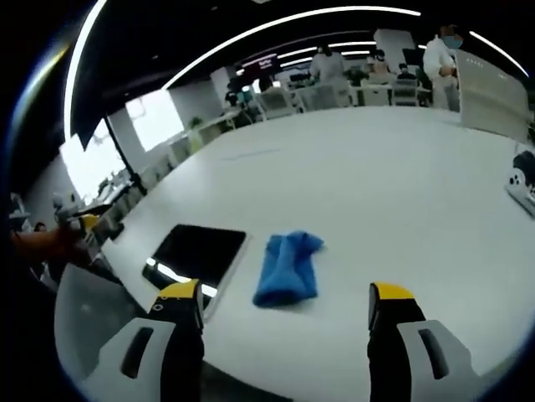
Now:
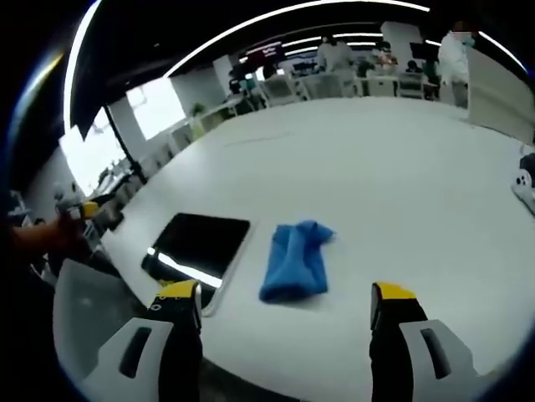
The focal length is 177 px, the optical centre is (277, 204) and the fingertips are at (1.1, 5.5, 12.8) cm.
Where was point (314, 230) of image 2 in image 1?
[304, 240]
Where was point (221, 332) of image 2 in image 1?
[217, 336]
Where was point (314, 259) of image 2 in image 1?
[304, 266]
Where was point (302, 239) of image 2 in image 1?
[292, 249]
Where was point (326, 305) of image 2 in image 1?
[317, 309]
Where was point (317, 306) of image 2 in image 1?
[308, 311]
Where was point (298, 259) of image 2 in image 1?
[289, 266]
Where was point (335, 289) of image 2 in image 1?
[325, 294]
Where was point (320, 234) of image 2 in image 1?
[310, 244]
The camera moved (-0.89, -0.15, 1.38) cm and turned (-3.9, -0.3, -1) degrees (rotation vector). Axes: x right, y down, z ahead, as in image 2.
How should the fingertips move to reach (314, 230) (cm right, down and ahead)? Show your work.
Same point in image 1: (304, 240)
Lens distortion: small
With the camera's turn undone = (304, 240) rotated by (3.9, 0.3, 1) degrees = (304, 228)
Shift in x = 304 - 314 = -10 px
Pixels from centre = 304 - 277 = 27 px
Depth = (focal length × move right - pixels from centre × move ahead) / shift = (177 × (-0.89) - 27 × 1.38) / (-10) = (-157.53 - 37.26) / (-10) = -194.79 / (-10) = 19.5 cm
Right of the camera = (x - centre x) × depth / focal length = (314 - 277) × 19.5 / 177 = 4.1 cm
Down from the camera = (y - centre y) × depth / focal length = (230 - 204) × 19.5 / 177 = 2.9 cm
From the fingertips = (right, down, depth) - fingertips = (4.1, 2.9, 19.5) - (1.1, 5.5, 12.8) = (3.0, -2.6, 6.7) cm
Between the fingers? no
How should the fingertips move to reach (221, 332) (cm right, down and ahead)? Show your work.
Same point in image 1: (217, 336)
Lens distortion: too large to triangulate
Depth by eye ≈ 15.9 cm
Right of the camera ≈ -6.5 cm
Down from the camera ≈ 14.8 cm
From the fingertips = (right, down, depth) - fingertips = (-6.5, 14.8, 15.9) - (1.1, 5.5, 12.8) = (-7.6, 9.3, 3.1) cm
Between the fingers? no
